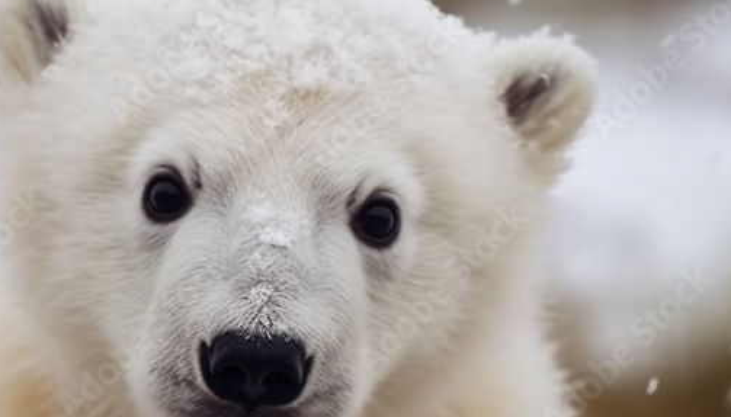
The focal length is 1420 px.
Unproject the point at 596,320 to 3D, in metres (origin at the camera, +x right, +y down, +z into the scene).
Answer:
(1.12, 0.54, 6.98)

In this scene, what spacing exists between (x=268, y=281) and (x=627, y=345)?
14.1 ft

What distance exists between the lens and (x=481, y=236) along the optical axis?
3133 millimetres

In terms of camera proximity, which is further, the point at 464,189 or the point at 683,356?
the point at 683,356

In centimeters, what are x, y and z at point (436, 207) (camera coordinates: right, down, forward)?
(15, 0, 302)

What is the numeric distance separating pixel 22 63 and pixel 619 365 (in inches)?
155

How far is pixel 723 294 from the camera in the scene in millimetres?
6807

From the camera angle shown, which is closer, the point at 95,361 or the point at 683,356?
the point at 95,361

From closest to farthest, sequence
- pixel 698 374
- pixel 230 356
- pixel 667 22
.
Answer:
pixel 230 356 < pixel 698 374 < pixel 667 22

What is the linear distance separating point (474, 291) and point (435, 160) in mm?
316

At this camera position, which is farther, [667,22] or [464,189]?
[667,22]

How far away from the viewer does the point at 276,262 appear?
259 cm

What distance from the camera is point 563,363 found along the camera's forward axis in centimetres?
659

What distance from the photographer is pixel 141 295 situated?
112 inches

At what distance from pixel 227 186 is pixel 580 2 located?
8242mm

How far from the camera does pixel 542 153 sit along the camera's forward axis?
3.40m

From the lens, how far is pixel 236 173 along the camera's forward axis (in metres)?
2.75

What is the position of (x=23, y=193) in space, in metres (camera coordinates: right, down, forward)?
(-0.75, -0.03, 3.10)

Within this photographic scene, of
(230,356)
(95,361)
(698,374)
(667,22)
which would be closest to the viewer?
(230,356)

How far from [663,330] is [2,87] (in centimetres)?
413

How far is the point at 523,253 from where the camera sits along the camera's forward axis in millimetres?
3267

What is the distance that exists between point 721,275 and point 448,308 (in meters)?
4.12

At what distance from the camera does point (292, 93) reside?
9.30ft
